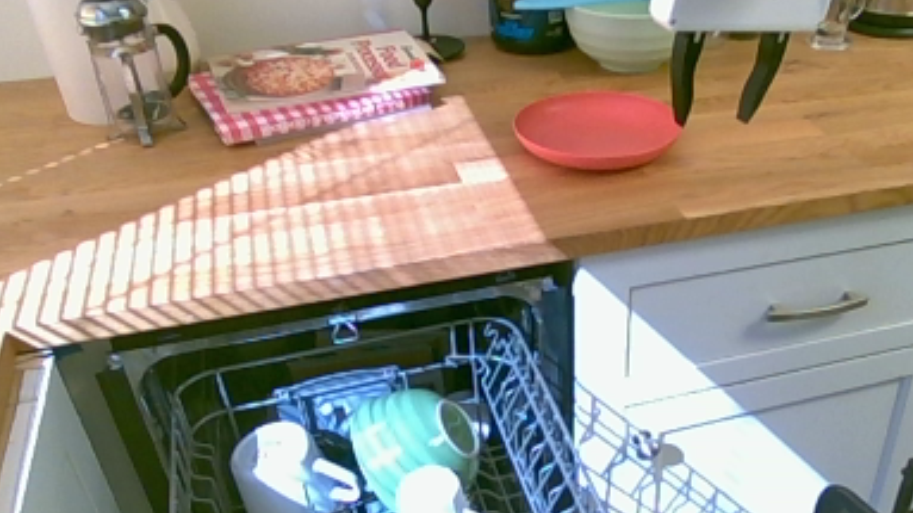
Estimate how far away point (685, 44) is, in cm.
88.3
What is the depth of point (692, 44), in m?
0.880
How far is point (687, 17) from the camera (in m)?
0.851
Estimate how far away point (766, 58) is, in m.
0.936
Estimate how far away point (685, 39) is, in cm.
87.7
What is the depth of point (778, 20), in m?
0.905
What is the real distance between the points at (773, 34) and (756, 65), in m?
0.037
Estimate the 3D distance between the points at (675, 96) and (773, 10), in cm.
12.1
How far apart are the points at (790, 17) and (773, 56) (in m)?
0.041
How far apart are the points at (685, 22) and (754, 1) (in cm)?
7.9
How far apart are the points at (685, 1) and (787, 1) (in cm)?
12.4
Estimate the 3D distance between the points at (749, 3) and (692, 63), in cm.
7.5
